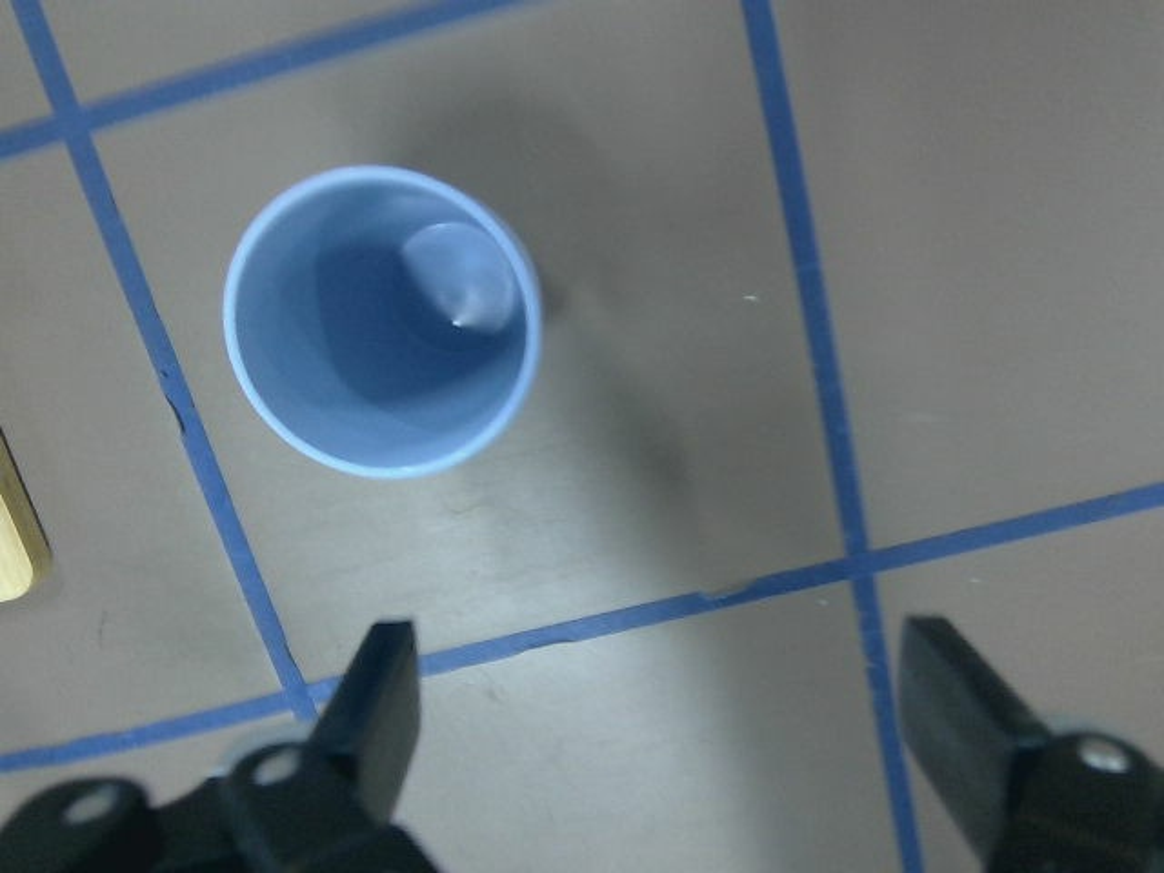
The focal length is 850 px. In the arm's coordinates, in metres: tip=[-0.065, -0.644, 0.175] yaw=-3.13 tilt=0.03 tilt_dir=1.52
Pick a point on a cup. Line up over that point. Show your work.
Cup: pixel (382, 308)
Spot straight below the gripper: (637, 427)
Error right in the image ≈ -0.092 m
Error up in the image ≈ 0.048 m
Image right, in the arm's axes = (cos(yaw), sin(yaw)) = (cos(-3.13), sin(-3.13)) = (-1.000, -0.012)
Image up, in the arm's axes = (-sin(yaw), cos(yaw)) = (0.012, -1.000)
Move = error right * image right + error up * image up = -0.092 * (-1.000, -0.012) + 0.048 * (0.012, -1.000) = (0.093, -0.047) m
Goal = tip + move = (-0.065, -0.644) + (0.093, -0.047) = (0.028, -0.691) m
Length of the move = sqrt(0.093^2 + (-0.047)^2) = 0.104 m
Lined up before the move (within 0.02 m)? 0.104 >= 0.02, so no
